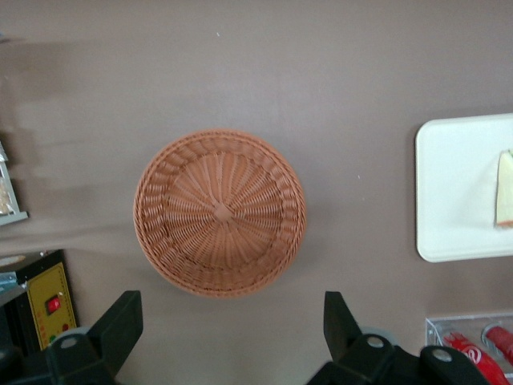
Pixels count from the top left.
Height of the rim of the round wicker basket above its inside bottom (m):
0.043 m
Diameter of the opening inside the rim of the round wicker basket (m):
0.274 m
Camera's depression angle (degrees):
82°
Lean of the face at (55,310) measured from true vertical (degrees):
0°
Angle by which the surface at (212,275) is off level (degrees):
55°
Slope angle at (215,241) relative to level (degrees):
2°
